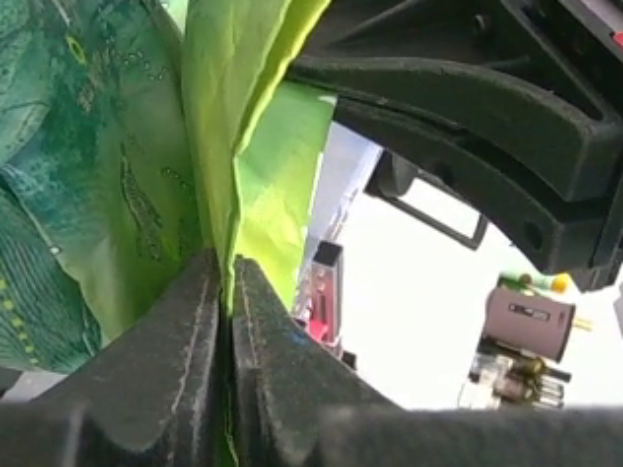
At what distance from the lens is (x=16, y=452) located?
36 millimetres

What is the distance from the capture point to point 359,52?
0.226 metres

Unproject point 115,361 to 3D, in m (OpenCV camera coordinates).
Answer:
(-0.023, 0.015, 0.089)

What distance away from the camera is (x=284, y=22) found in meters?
0.119

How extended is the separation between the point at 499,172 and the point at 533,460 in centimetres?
18.1

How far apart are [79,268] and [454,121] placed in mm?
114

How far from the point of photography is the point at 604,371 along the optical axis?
110.40 inches

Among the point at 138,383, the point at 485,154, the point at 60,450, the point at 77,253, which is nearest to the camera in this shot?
the point at 60,450

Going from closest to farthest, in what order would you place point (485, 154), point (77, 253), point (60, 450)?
point (60, 450) < point (77, 253) < point (485, 154)

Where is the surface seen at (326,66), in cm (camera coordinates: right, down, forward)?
(0.4, -4.8, 22.1)

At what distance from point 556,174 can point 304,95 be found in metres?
0.074

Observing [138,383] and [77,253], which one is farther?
[77,253]

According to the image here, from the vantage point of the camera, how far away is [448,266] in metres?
2.756

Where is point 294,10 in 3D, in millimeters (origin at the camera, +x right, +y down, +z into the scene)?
(-3, -35, 120)

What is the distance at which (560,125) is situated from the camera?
182 mm

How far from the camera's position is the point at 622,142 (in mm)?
181

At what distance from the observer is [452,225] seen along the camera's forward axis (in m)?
2.482

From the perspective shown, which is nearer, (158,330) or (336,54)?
(158,330)

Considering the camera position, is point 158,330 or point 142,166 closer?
point 158,330

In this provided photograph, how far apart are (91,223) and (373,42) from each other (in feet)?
0.394

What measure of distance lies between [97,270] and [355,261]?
254.0 centimetres

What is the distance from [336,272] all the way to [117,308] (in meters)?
0.781

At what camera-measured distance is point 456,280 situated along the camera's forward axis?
9.007 feet
